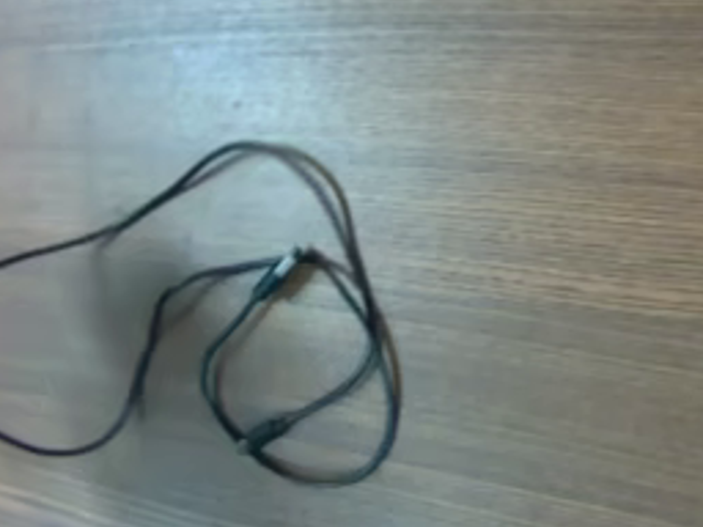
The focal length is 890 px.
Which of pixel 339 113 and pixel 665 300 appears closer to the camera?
pixel 665 300

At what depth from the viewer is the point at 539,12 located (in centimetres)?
36.4

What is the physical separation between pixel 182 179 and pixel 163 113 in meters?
0.034

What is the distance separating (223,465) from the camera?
0.449 metres

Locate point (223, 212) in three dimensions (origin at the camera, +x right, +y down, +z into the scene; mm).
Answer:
(-59, -24, 441)

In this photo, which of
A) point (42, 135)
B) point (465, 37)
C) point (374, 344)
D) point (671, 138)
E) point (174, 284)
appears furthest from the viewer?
point (42, 135)

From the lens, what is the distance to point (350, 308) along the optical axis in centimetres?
41.1

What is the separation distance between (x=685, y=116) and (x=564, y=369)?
11.4cm

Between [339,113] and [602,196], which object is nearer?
[602,196]

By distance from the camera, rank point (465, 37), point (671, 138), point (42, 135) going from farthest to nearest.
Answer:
point (42, 135) → point (465, 37) → point (671, 138)

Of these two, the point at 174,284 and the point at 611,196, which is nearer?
the point at 611,196

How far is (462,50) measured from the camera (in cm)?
38.0

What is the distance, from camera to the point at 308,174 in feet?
1.371

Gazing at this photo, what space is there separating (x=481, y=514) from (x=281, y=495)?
102 mm

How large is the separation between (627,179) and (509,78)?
0.066 metres

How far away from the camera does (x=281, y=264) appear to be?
0.426 meters

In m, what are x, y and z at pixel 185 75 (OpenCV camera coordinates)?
(-0.078, -0.091, 0.447)

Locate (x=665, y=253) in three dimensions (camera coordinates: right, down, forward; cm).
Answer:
(12.6, -0.4, 34.4)

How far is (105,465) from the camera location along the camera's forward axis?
1.586 ft

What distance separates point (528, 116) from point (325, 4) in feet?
0.361

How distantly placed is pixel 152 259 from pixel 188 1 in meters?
0.127

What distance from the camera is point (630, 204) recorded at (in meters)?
0.350

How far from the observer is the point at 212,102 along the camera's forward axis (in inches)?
17.35
